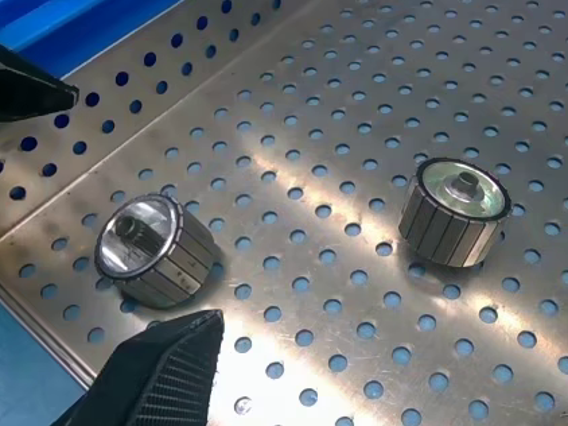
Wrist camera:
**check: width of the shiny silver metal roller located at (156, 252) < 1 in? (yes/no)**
No

